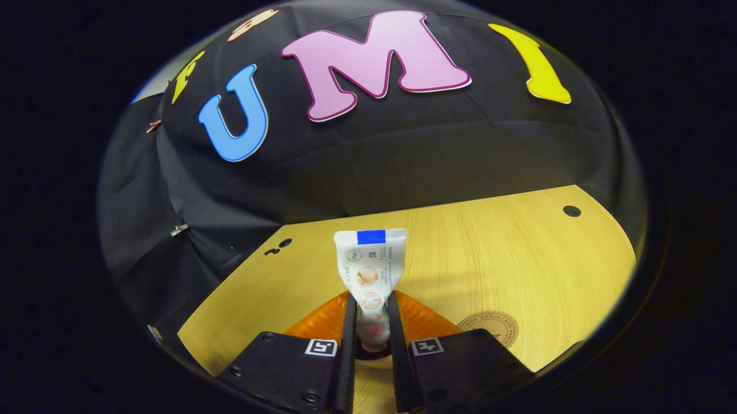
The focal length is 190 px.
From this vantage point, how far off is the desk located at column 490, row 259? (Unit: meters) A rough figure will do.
0.25 m.
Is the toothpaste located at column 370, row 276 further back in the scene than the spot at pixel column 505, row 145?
No.
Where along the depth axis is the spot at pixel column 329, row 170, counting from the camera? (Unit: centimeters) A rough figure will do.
47 cm.
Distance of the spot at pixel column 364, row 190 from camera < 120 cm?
Yes.
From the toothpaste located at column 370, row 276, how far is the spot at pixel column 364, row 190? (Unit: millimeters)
395 mm.
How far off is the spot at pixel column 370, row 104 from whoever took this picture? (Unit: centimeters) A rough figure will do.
33 cm.
